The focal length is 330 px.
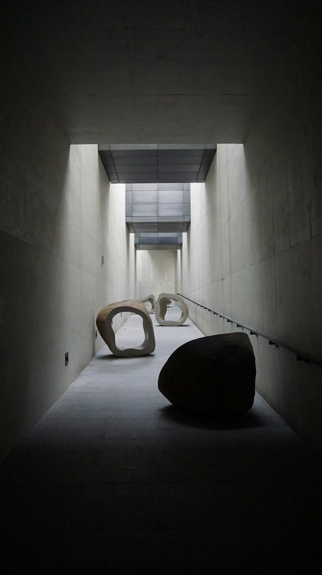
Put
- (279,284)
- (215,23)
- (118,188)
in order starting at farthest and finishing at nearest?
(118,188) > (279,284) > (215,23)

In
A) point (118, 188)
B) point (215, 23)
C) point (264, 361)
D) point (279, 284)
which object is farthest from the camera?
point (118, 188)

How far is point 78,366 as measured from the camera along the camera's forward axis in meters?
5.27

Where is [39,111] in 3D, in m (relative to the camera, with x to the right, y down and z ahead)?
(-1.22, -1.77, 3.33)

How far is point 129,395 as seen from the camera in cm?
424

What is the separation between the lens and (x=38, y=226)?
11.1ft

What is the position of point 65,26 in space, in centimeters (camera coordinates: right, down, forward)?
(-77, -210, 267)

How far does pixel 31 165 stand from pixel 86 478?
8.93 ft

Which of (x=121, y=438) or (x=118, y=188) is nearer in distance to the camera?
(x=121, y=438)

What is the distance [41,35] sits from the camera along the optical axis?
2.74 m

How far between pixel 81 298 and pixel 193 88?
11.5 feet

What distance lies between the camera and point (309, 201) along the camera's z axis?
2652mm

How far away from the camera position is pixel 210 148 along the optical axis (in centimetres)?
736

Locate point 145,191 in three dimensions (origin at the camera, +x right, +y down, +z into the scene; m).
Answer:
(-0.58, -3.66, 12.60)

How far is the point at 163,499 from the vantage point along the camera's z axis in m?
2.10

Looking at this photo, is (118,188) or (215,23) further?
(118,188)

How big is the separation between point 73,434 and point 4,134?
2.62 meters

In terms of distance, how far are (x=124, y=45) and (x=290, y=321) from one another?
289cm

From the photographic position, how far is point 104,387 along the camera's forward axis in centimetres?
463

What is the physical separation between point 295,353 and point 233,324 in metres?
2.89

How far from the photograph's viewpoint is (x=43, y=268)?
11.6 feet

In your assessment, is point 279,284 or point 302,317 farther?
point 279,284

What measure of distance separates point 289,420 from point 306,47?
318 centimetres
